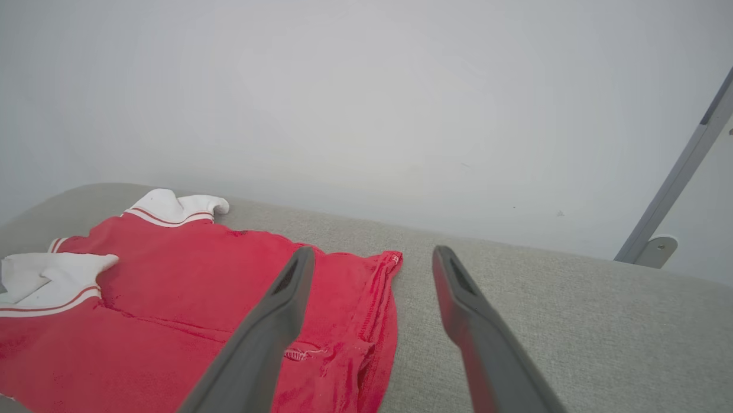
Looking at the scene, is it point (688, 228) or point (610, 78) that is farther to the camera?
point (688, 228)

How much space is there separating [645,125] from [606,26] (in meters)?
0.130

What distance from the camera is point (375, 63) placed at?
15.14 inches

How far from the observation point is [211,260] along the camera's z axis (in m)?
0.321

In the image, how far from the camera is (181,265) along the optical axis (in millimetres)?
319

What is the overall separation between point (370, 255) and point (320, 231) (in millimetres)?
77

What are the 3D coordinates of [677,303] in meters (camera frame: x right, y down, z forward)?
(0.294, 0.092, 0.263)

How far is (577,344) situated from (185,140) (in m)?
0.669

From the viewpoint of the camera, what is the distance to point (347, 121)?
1.464 feet

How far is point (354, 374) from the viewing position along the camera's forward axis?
0.676ft

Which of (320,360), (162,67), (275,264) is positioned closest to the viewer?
(320,360)

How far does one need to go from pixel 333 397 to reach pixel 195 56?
20.06 inches

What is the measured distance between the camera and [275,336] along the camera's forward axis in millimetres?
73

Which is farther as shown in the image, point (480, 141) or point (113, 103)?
point (113, 103)

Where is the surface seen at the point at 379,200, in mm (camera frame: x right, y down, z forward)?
(24, -9, 520)

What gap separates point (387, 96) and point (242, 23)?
22.8 cm

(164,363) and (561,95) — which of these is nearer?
(164,363)

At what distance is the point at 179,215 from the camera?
1.278 ft

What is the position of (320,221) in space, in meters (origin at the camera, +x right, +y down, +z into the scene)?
(-0.060, 0.020, 0.376)

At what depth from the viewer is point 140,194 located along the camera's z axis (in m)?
0.474

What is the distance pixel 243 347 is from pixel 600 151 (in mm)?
460

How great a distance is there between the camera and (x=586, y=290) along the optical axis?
10.85 inches

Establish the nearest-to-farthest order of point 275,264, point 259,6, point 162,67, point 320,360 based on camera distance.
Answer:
point 320,360 < point 275,264 < point 259,6 < point 162,67
